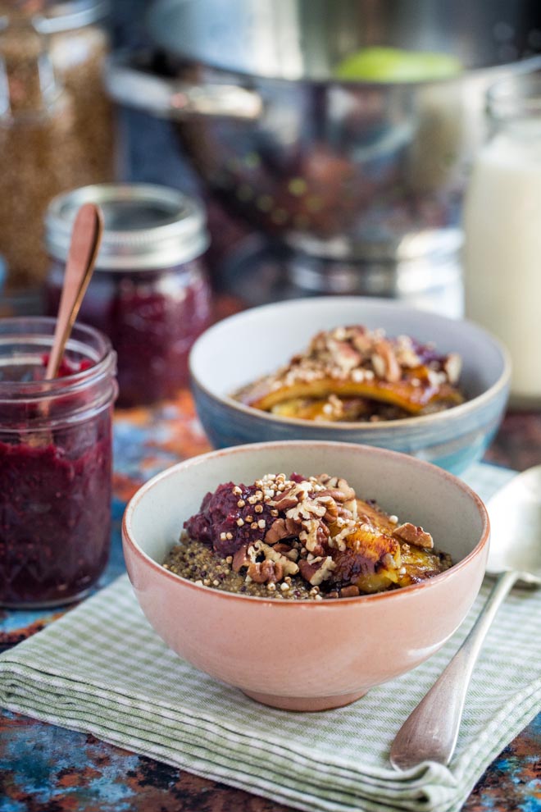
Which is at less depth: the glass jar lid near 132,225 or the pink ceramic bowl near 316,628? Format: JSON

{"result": "pink ceramic bowl"}

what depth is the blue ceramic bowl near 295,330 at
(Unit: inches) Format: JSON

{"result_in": 33.6}

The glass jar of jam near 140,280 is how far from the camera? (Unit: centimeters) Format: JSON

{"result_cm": 89.0}

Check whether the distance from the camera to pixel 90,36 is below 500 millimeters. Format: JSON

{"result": false}

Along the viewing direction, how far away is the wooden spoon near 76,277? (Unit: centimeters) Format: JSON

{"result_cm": 74.3}

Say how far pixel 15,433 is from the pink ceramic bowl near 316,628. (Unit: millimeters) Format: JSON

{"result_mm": 168}

